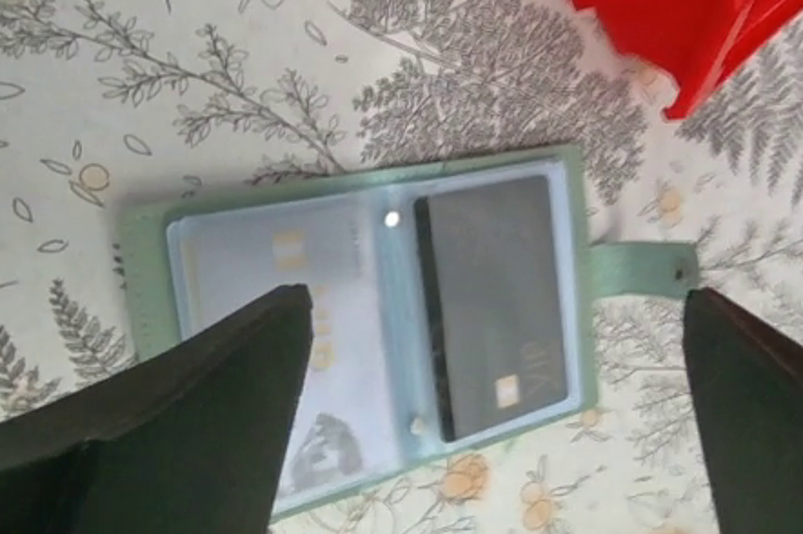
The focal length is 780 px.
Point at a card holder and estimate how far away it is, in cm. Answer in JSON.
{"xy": [449, 266], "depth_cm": 26.2}
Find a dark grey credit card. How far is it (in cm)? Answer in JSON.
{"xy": [485, 224], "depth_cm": 26.8}
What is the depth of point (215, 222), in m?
0.223
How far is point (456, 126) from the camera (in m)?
0.271
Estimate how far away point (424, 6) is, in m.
0.261
